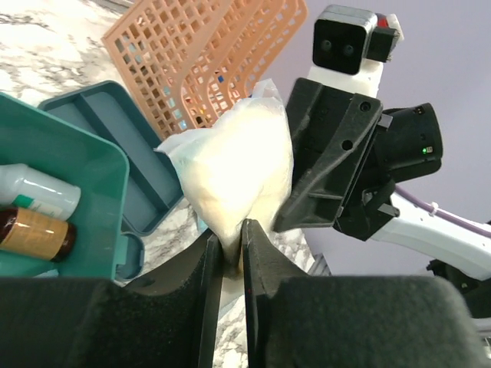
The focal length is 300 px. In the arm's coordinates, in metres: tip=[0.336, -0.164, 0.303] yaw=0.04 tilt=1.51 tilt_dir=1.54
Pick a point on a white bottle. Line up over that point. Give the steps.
White bottle: at (26, 188)
Going straight down, the gripper lands at: (14, 311)
Error right in the image ≈ -0.046 m, ignoring height (the point only appears right of the landing spot because of the viewpoint)
Error up in the image ≈ 0.104 m
Image right, in the arm's axes = (cos(yaw), sin(yaw)) = (cos(0.04), sin(0.04)) = (0.999, 0.040)
Image up, in the arm's axes = (-sin(yaw), cos(yaw)) = (-0.040, 0.999)
Move = error right × image right + error up × image up = -0.046 × (0.999, 0.040) + 0.104 × (-0.040, 0.999) = (-0.050, 0.102) m
New position = tip + move = (0.336, -0.164) + (-0.050, 0.102) = (0.286, -0.062) m
Distance to move = √((-0.050)² + 0.102²) = 0.114 m
Lined up already (within 0.02 m)? 0.114 ≥ 0.02, so no
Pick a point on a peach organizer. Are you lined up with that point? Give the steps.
Peach organizer: at (188, 57)
Going straight down, the gripper lands at: (14, 311)
Error right in the image ≈ 0.051 m
Error up in the image ≈ 0.355 m
Image right, in the arm's axes = (cos(yaw), sin(yaw)) = (cos(0.04), sin(0.04)) = (0.999, 0.040)
Image up, in the arm's axes = (-sin(yaw), cos(yaw)) = (-0.040, 0.999)
Move = error right × image right + error up × image up = 0.051 × (0.999, 0.040) + 0.355 × (-0.040, 0.999) = (0.037, 0.357) m
New position = tip + move = (0.336, -0.164) + (0.037, 0.357) = (0.373, 0.193) m
Distance to move = √(0.037² + 0.357²) = 0.359 m
Lined up (within 0.02 m)? 0.359 ≥ 0.02, so no
